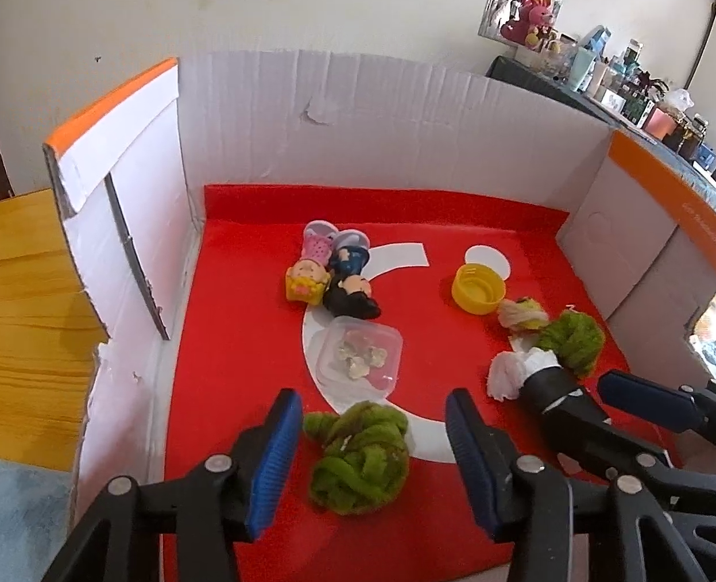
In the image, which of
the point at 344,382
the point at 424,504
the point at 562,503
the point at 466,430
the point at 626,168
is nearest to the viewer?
the point at 562,503

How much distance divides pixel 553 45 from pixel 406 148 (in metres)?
1.11

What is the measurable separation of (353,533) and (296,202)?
173 millimetres

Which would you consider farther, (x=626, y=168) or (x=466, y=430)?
(x=626, y=168)

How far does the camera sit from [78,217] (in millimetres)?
75

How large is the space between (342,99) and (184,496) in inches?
7.19

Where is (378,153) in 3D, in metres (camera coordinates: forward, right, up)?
(0.192, 0.011, 0.079)

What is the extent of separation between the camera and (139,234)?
119 mm

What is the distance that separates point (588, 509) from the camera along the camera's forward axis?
58mm

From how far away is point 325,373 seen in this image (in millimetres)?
146

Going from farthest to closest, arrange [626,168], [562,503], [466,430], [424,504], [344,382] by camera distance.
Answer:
[626,168], [344,382], [424,504], [466,430], [562,503]

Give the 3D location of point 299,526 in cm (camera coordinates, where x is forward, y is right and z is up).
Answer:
(10.4, -2.2, -8.3)

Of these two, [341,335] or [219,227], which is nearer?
[341,335]

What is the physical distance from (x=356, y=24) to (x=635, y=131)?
2.845ft

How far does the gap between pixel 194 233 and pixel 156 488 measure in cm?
15.4

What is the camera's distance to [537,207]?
22.6 cm

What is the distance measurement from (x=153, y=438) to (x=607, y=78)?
1.43 meters

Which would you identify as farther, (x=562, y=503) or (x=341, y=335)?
(x=341, y=335)

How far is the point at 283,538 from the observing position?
0.10 m

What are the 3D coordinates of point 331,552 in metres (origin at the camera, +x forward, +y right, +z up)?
(0.098, -0.011, -0.090)

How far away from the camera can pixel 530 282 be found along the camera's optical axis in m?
0.21

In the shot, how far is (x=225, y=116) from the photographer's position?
159 mm

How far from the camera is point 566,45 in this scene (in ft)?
2.55
